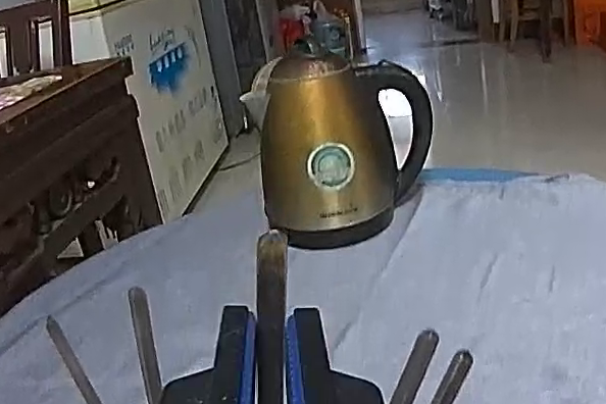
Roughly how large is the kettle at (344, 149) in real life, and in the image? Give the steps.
Actual size ≈ 20.9 cm
Edges: (334, 246), (354, 65)
Size in pixels = sqrt((354 - 334)^2 + (246 - 65)^2) = 182 px
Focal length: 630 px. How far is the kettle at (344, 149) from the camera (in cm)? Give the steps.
Depth = focal length * actual size / size in pixels = 630 * 20.9 / 182 = 72.3 cm
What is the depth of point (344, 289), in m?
0.630
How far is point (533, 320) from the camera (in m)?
0.512
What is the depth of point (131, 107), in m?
1.104
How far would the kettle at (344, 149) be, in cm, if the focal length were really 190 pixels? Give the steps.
Depth = focal length * actual size / size in pixels = 190 * 20.9 / 182 = 21.8 cm
